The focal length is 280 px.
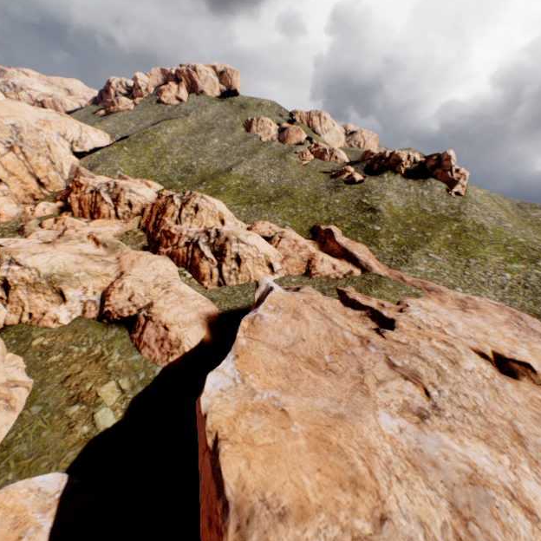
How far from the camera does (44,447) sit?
1981 cm

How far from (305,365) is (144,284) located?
21.9 metres

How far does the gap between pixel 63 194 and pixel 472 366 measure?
7534cm

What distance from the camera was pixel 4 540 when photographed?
529 inches

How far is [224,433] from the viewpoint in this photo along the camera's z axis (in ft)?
41.5

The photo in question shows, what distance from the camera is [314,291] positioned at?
28.0 meters

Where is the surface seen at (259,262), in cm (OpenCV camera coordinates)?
(-157, -119, 3946)

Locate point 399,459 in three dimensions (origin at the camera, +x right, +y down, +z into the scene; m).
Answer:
(6.22, 9.15, 13.42)

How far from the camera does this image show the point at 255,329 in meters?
22.5

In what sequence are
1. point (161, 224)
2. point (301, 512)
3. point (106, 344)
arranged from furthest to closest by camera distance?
point (161, 224)
point (106, 344)
point (301, 512)

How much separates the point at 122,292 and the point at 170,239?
1377 centimetres

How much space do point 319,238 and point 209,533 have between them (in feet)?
144

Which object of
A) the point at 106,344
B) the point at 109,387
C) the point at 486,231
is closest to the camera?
the point at 109,387

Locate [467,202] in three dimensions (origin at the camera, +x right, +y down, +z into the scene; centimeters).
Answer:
(4310, -1491, 6121)

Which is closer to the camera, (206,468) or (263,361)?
(206,468)

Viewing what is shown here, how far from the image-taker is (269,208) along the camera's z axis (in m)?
60.5

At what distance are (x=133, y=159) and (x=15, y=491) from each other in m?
80.5

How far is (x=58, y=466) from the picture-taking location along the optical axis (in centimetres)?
1882

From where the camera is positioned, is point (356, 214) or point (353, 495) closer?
point (353, 495)

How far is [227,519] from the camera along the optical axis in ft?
31.1

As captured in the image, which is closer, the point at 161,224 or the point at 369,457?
the point at 369,457

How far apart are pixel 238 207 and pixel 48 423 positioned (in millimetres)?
48463

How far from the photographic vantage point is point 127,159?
77347 millimetres
